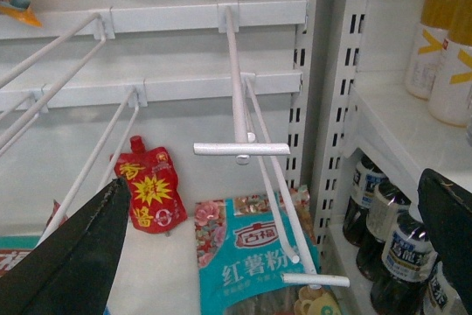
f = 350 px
Input: For the tool to point directly at the teal noodle pack at (x=250, y=262), does it move up or down in the camera picture?
A. up
B. down
Output: B
Input: Would the hand remain short of the teal noodle pack at (x=250, y=262) following a 0.18 meters forward move along its axis?
A. No
B. Yes
Output: B
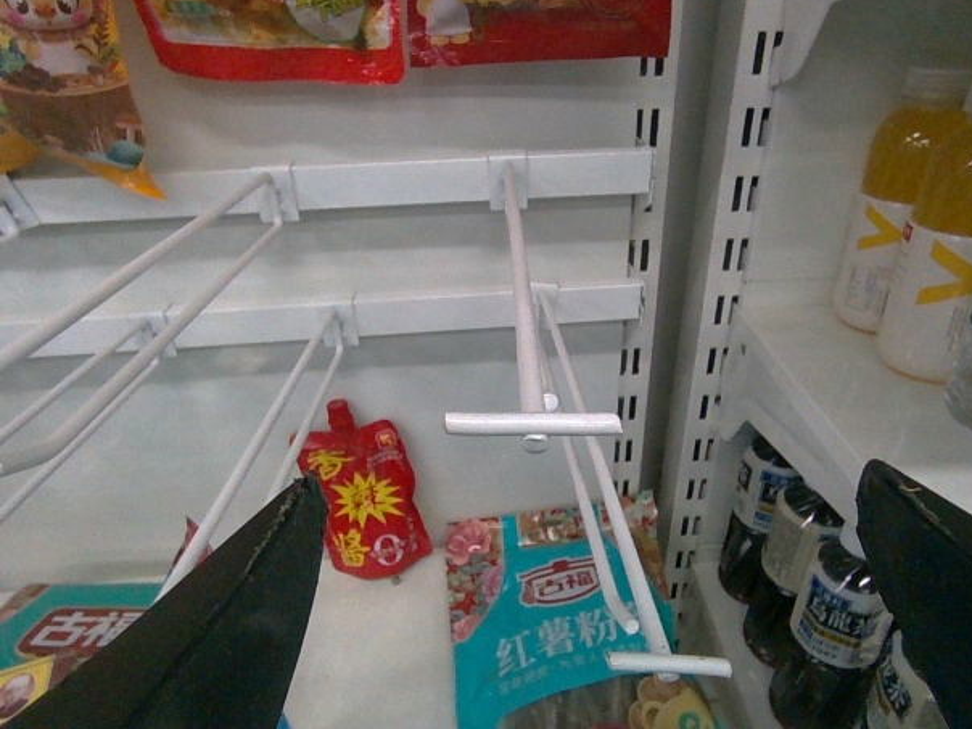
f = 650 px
Input: For the tool to point directly at the teal packet at (x=556, y=631), does it move up or down in the camera picture?
A. up
B. down
Output: B
Input: Would the hand remain short of the teal packet at (x=556, y=631) following a 0.44 meters forward move along its axis?
A. No
B. Yes
Output: A
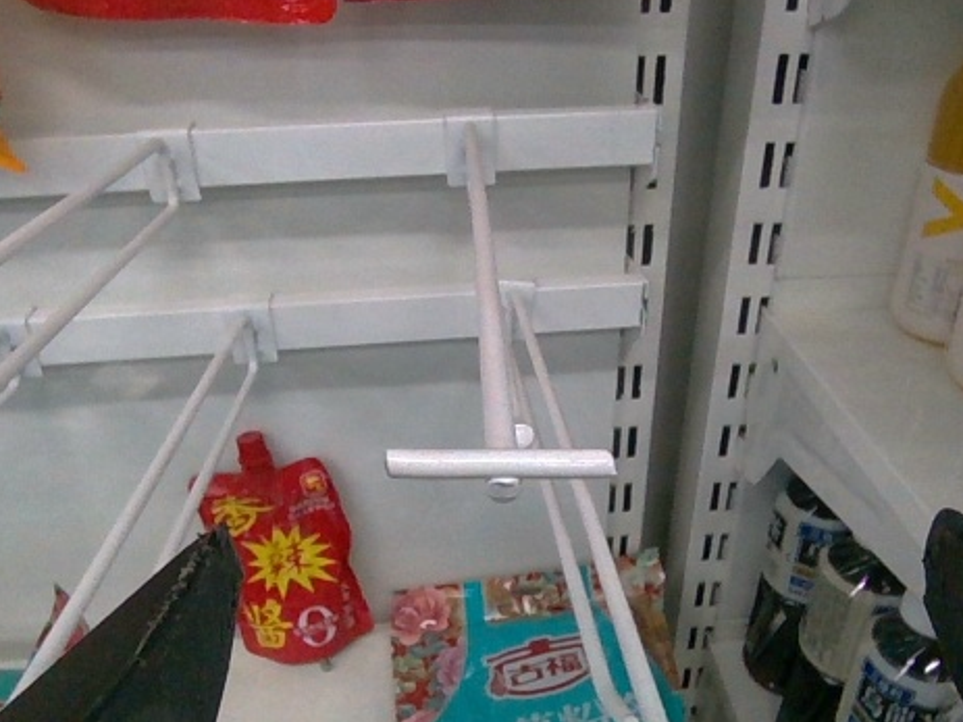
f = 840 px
Input: Would the hand remain short of the hooks at (x=504, y=423) following a 0.04 meters forward move along its axis?
A. Yes
B. No
Output: A
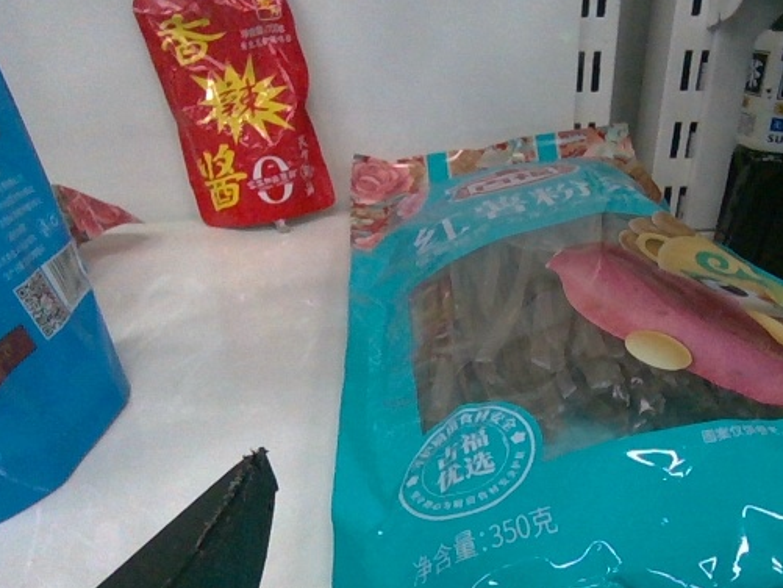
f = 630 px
Input: Would the hand remain short of the teal sweet-potato noodle bag at (x=613, y=418) following a 0.03 meters forward move along its axis?
A. Yes
B. No
Output: A
